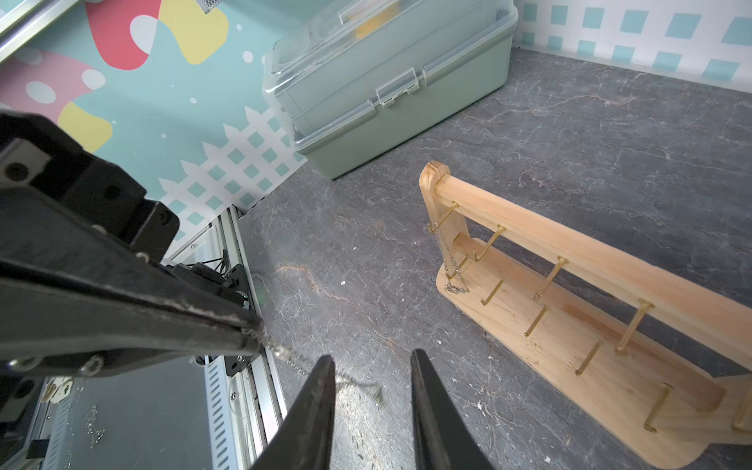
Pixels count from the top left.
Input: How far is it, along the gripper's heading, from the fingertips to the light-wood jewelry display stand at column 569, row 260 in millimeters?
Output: 73 mm
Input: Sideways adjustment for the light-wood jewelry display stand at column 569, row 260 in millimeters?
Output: 121 mm right
